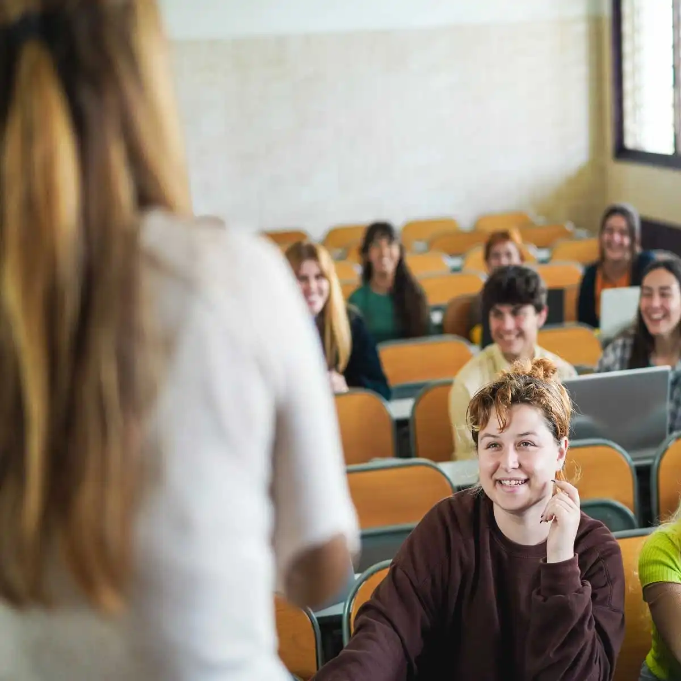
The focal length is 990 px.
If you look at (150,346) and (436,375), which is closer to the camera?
(150,346)

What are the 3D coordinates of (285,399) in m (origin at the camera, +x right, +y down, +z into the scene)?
(-0.05, 0.05, 0.84)

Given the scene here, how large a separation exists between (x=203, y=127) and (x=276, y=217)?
99 centimetres

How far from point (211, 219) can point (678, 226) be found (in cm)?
740

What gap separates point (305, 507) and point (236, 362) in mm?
155

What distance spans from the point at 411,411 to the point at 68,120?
3056 mm

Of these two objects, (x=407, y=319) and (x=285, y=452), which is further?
(x=407, y=319)

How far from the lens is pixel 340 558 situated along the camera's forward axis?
0.89m

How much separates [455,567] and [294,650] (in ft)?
1.91

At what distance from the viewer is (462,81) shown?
8.70m

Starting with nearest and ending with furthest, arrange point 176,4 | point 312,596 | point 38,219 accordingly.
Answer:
point 38,219 → point 312,596 → point 176,4

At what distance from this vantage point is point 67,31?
801mm

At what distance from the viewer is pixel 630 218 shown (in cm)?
545

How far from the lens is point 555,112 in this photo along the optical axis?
29.2 ft

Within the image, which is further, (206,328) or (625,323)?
(625,323)

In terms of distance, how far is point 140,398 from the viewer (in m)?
0.78

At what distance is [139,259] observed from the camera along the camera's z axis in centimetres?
80

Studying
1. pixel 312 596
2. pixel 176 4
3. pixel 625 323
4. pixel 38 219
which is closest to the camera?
pixel 38 219

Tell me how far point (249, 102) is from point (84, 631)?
26.3ft

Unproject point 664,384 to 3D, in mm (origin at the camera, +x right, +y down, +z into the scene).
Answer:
(1065, 145, 3268)

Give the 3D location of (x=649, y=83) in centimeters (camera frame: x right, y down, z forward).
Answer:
(255, -212, 819)

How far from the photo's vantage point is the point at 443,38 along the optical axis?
859 centimetres

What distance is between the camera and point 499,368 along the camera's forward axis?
11.8 ft
